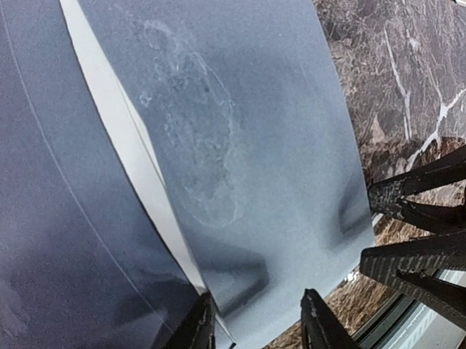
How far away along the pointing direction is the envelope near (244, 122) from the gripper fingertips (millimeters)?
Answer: 29 millimeters
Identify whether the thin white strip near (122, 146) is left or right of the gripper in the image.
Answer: left
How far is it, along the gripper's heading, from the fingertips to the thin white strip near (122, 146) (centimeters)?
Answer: 0.7 centimeters
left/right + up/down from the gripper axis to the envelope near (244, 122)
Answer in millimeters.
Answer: left by 5 millimeters, up by 59 millimeters
